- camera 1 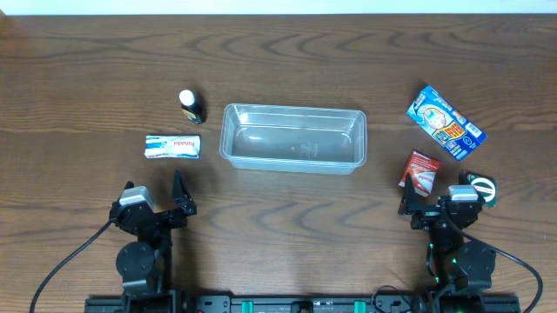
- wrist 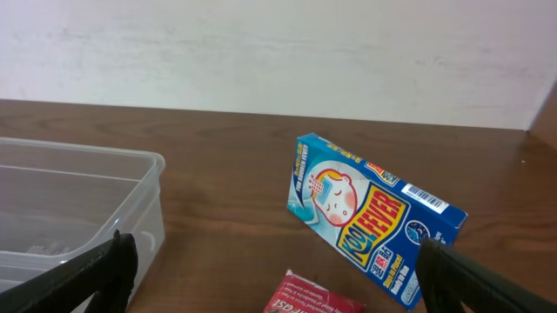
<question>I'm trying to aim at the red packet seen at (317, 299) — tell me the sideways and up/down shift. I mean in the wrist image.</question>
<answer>Right by 3.1 cm / down by 12.0 cm</answer>
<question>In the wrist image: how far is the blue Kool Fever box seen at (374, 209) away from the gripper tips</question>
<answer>About 18.8 cm</answer>
